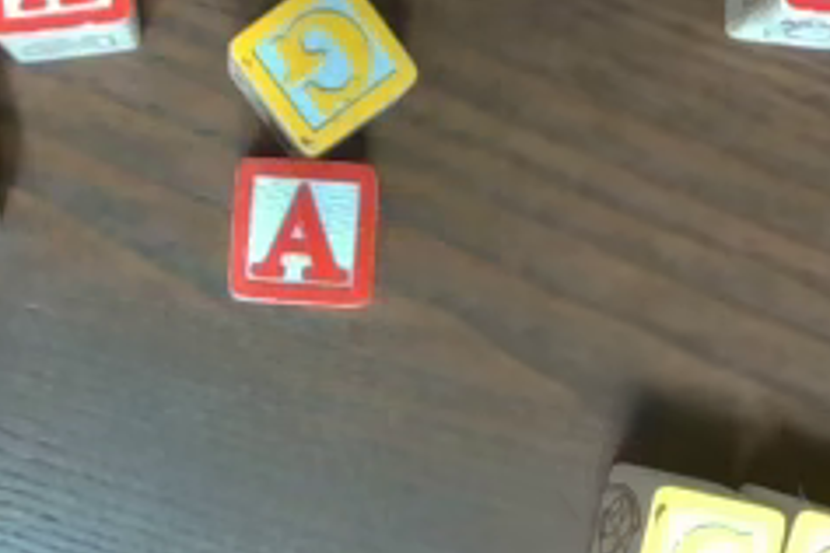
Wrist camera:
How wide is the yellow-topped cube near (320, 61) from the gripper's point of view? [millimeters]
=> 31 mm
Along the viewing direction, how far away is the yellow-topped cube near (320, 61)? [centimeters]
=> 24.1 cm
